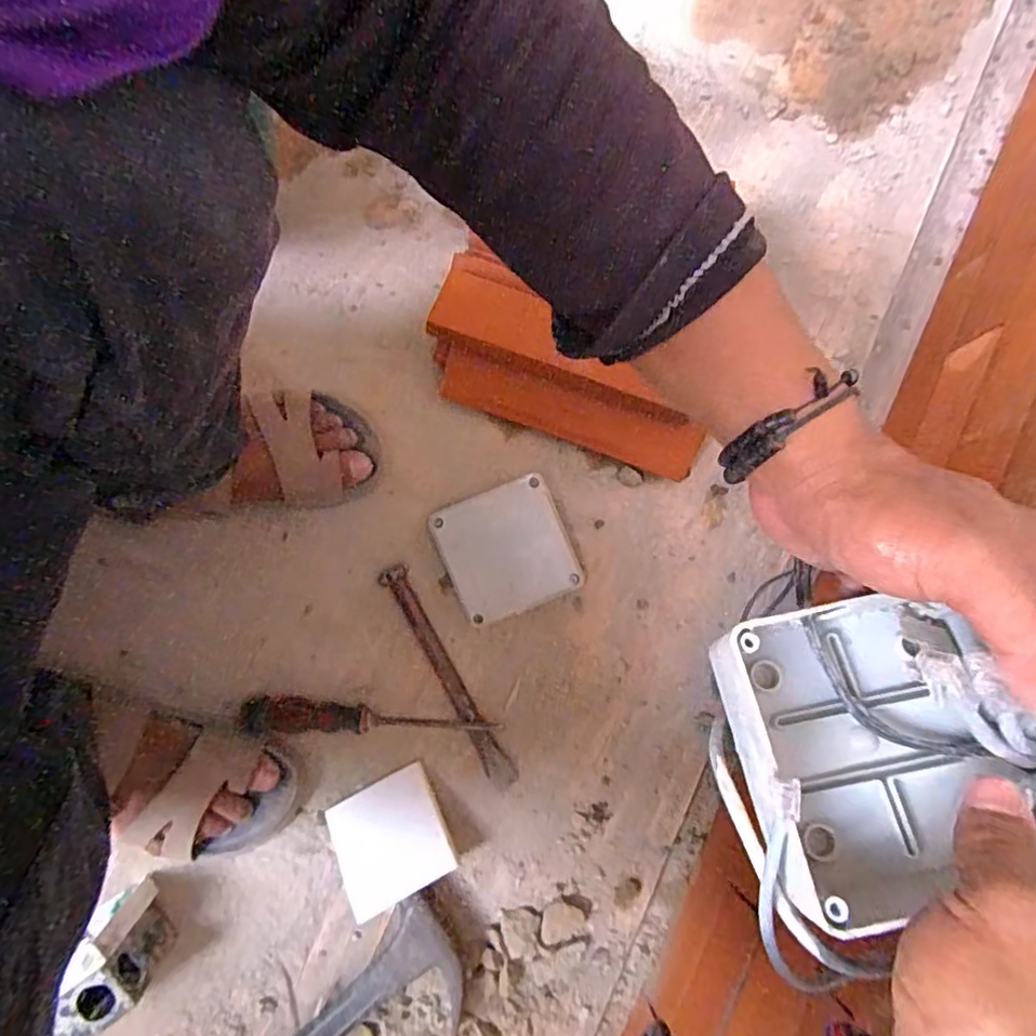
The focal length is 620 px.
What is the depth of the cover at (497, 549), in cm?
53.3
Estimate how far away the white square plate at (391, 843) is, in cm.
49.0
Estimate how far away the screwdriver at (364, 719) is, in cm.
51.0
